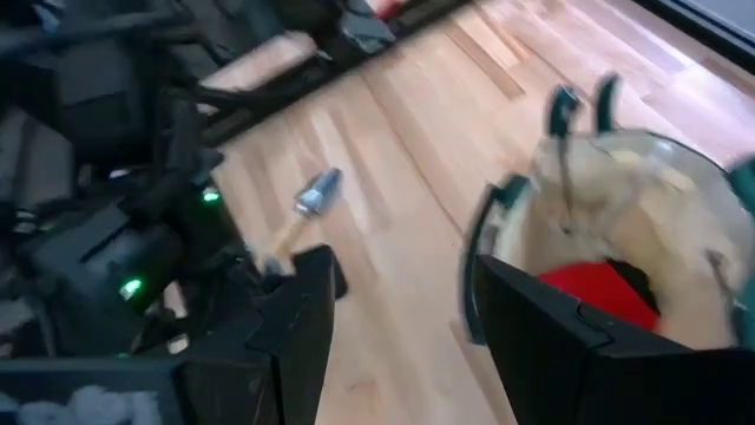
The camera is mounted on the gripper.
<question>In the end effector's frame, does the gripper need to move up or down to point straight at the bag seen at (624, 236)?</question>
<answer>down</answer>
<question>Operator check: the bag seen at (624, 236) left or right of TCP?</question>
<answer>right</answer>
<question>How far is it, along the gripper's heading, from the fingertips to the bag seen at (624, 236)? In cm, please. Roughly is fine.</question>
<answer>21</answer>
